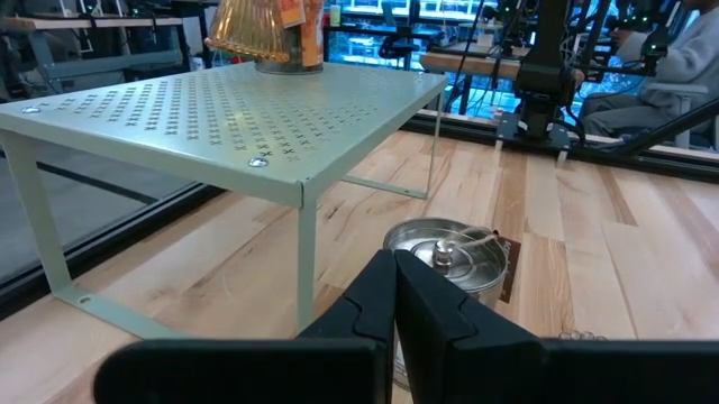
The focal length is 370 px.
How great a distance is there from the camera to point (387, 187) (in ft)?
1.618

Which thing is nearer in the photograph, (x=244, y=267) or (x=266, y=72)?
(x=244, y=267)

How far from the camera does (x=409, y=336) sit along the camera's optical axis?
0.084 m

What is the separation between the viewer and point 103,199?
2.147 meters

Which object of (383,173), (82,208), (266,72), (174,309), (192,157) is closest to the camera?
(192,157)

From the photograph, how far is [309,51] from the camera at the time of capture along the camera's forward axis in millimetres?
368

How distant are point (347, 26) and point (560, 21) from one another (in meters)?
3.367

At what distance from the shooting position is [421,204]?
18.10 inches

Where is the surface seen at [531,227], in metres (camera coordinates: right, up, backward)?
(0.200, -0.026, -0.426)

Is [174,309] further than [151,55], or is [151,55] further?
[151,55]

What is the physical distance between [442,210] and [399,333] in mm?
370

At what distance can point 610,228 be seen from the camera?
1.420ft

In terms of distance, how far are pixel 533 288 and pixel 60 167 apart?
311.3 centimetres

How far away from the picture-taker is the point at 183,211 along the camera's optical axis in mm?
409

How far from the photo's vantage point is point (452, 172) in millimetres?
557

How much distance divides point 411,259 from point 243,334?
0.213 metres

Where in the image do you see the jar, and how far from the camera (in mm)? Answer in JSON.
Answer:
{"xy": [451, 253], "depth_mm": 224}

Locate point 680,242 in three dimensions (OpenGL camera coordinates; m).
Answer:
(0.363, -0.043, -0.410)
